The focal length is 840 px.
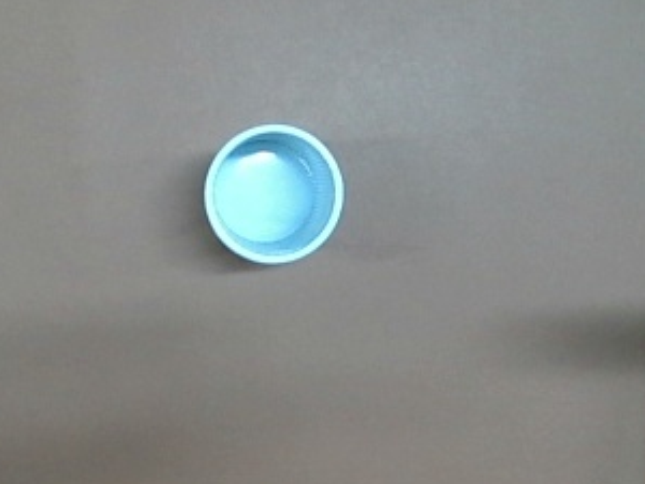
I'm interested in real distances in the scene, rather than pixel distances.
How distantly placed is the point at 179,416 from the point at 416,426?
189 millimetres

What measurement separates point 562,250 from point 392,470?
8.55 inches

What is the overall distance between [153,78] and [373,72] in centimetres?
16.4

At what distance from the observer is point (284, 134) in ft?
1.894

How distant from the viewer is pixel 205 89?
634mm

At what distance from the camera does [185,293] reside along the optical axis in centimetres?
64.2

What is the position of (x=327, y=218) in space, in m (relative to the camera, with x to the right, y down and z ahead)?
(0.002, -0.015, 0.570)

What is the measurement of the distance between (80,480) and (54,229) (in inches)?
8.00

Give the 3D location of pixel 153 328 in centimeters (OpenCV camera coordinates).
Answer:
(-13.2, 6.7, 64.0)

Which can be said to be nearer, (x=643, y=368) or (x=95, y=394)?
(x=95, y=394)

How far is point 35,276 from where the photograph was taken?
0.629m

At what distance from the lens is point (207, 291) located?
2.110 ft

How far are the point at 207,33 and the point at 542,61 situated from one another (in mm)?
252

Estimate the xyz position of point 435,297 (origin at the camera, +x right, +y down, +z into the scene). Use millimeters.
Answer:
(87, 45, 661)

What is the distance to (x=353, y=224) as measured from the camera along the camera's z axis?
65.2cm

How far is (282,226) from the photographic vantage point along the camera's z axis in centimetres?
63.9

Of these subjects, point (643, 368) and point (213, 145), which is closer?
point (213, 145)

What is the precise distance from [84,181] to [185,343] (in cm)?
14.7

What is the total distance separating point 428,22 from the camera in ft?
2.127

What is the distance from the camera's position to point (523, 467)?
676mm
